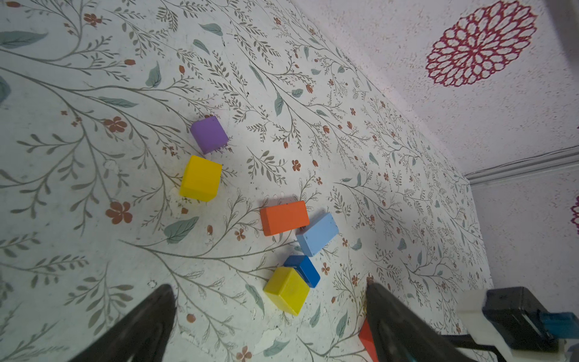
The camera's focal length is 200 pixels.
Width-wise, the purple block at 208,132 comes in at 3.1 cm.
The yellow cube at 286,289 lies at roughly 19.9 cm from the camera.
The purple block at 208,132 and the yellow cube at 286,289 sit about 17.0 cm from each other.
